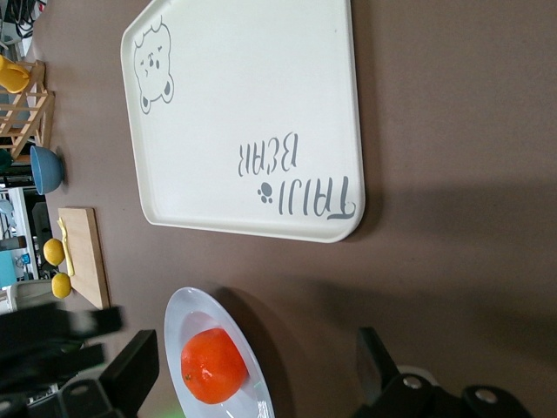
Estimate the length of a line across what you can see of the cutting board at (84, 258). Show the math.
Actual size ≈ 23.9 cm
Edge pixels: (75, 208), (92, 302)
Size in pixels = √((92 − 75)² + (302 − 208)²) = 96 px
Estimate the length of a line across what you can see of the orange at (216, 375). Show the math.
Actual size ≈ 7.2 cm
Edge pixels: (192, 338), (230, 395)
Size in pixels = √((230 − 192)² + (395 − 338)²) = 69 px
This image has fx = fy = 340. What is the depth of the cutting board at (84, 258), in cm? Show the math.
Distance from the camera = focal length × actual size / size in pixels = 340 × 23.9 / 96 = 84.6 cm
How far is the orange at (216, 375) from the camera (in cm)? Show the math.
Distance from the camera = focal length × actual size / size in pixels = 340 × 7.2 / 69 = 35.5 cm
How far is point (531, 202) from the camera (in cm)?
16.6
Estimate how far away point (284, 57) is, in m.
0.266
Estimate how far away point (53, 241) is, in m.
1.048
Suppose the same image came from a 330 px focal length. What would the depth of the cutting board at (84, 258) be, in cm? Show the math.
Distance from the camera = focal length × actual size / size in pixels = 330 × 23.9 / 96 = 82.2 cm
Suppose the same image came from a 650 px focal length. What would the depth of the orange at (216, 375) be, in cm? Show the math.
Distance from the camera = focal length × actual size / size in pixels = 650 × 7.2 / 69 = 67.8 cm
